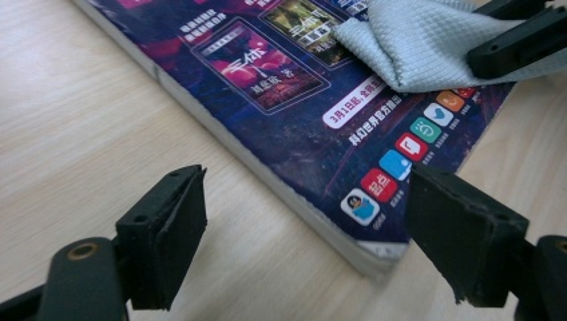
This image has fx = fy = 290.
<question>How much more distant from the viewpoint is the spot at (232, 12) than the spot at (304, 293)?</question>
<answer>0.061 meters</answer>
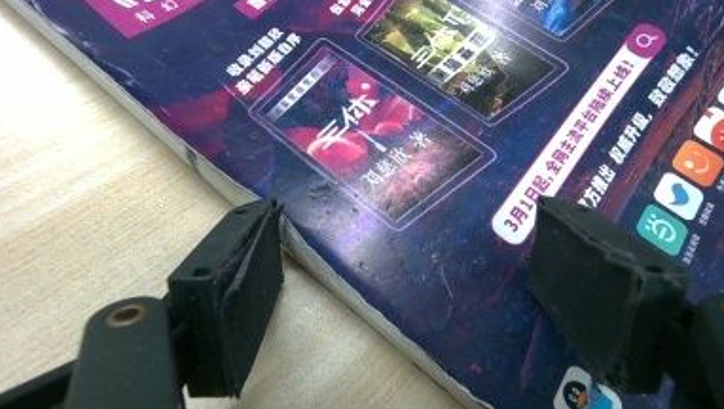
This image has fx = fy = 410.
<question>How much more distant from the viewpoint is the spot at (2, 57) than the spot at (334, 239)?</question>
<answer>0.039 meters</answer>
